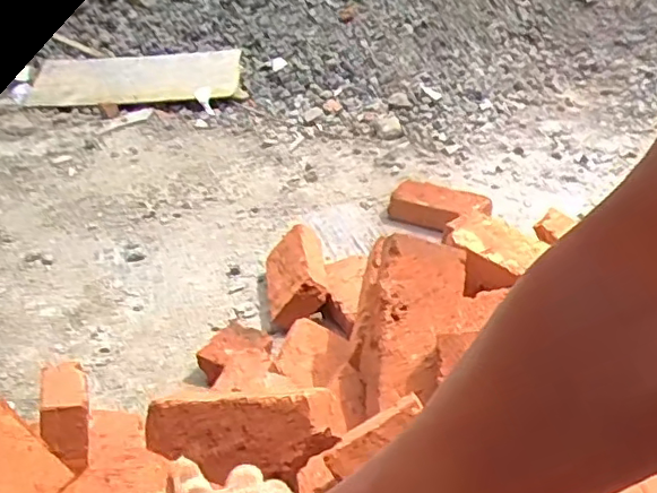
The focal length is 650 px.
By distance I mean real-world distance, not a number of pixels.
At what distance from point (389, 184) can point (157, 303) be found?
0.63 meters

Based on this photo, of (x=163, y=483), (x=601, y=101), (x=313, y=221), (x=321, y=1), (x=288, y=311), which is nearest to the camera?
(x=163, y=483)

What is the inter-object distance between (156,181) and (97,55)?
1.264 ft

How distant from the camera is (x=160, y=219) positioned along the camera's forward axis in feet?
4.08

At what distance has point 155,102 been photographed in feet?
4.90

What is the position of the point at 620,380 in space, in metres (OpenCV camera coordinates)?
(0.116, 0.053, 0.260)

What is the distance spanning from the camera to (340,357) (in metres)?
0.92

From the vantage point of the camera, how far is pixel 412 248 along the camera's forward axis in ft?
2.68

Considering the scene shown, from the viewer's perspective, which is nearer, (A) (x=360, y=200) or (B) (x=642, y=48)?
(A) (x=360, y=200)

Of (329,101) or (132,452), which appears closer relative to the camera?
(132,452)

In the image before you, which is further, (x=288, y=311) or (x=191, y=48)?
(x=191, y=48)

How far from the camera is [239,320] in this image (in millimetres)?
1046

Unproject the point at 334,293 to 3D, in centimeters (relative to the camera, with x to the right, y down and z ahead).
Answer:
(0.9, 7.6, 106.0)

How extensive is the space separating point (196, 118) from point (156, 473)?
1115 mm

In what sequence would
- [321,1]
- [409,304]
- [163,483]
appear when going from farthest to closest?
[321,1] > [409,304] > [163,483]

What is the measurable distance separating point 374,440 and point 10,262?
0.80 m

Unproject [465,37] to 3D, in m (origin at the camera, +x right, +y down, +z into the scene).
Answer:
(0.422, -0.643, 2.015)

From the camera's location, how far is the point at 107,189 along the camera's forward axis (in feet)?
4.23

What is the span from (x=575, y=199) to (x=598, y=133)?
0.40 meters

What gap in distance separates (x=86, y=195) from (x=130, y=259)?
0.23 m

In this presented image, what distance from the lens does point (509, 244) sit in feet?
3.03

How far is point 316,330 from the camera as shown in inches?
37.14

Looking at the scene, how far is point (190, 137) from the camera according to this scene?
145.4 centimetres
